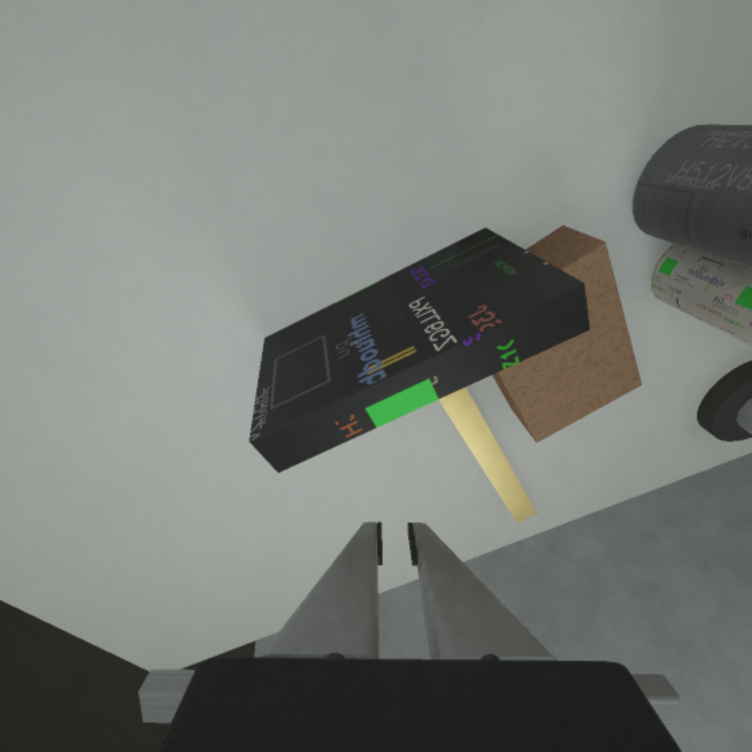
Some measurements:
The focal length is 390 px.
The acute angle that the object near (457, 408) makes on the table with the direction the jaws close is 59°.
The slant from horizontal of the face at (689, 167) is 90°.
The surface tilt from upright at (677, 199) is 0°.
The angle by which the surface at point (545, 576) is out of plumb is 0°.
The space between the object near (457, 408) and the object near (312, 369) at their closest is 60 mm.
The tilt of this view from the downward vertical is 34°.
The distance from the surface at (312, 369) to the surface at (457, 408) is 157 mm.
